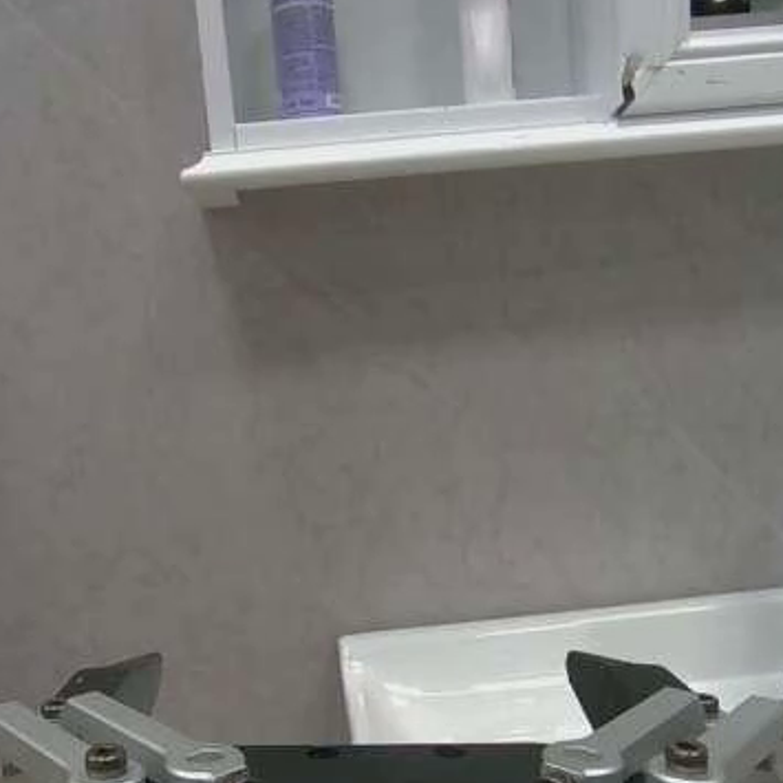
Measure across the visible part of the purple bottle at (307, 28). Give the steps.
Physical size ~ 4.1 cm
Opposite edges: (275, 31), (334, 26)
Apparent size = sqrt((334 - 275)**2 + (31 - 26)**2) = 59 px
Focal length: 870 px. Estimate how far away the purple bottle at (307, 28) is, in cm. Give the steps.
Distance = focal length * physical size / apparent size = 870 * 4.1 / 59 = 60.5 cm
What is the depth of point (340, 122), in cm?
58.2
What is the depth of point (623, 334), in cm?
72.0
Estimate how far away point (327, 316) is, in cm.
70.6
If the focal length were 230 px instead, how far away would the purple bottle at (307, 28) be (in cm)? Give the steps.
Distance = focal length * physical size / apparent size = 230 * 4.1 / 59 = 16.0 cm
